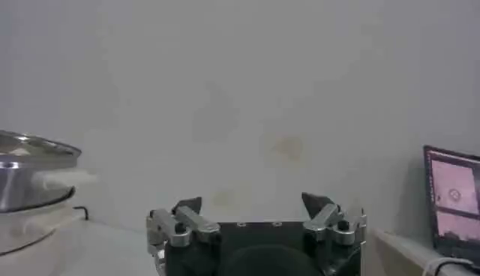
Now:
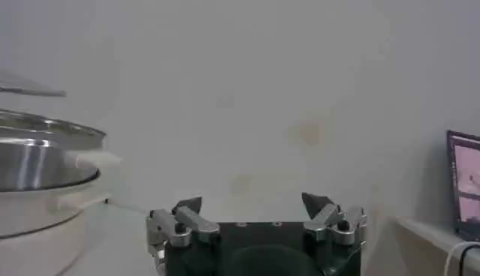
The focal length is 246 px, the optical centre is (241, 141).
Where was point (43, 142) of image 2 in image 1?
[13, 164]
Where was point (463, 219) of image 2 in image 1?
[441, 233]
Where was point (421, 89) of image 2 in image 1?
[398, 106]
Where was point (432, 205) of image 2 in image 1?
[412, 219]
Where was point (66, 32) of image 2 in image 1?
[49, 47]
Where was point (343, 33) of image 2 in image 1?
[323, 51]
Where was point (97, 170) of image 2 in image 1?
[70, 189]
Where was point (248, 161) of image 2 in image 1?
[231, 176]
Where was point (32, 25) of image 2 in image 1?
[15, 40]
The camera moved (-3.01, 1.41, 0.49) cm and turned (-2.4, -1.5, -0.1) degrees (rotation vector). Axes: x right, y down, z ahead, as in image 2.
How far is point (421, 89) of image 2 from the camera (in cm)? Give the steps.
Match in image 1: (398, 106)
Lens distortion: small
Without the rotation = (398, 106) rotated by (2.4, 1.5, 0.1) degrees = (408, 95)
Disparity in x = 408 - 421 = -13 px
Pixels from centre = 408 - 241 = 167 px
Depth = (focal length * move right - pixels from centre * move ahead) / disparity = (246 * (-3.01) - 167 * 0.49) / (-13) = (-740.46 - 81.83) / (-13) = -822.29 / (-13) = 63.3 cm
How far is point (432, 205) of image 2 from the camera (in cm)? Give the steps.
Match in image 1: (412, 219)
Lens distortion: small
Without the rotation = (412, 219) rotated by (2.4, 1.5, 0.1) degrees = (419, 209)
Disparity in x = 419 - 432 = -13 px
Pixels from centre = 419 - 241 = 178 px
Depth = (focal length * move right - pixels from centre * move ahead) / disparity = (246 * (-3.01) - 178 * 0.49) / (-13) = (-740.46 - 87.22) / (-13) = -827.68 / (-13) = 63.7 cm
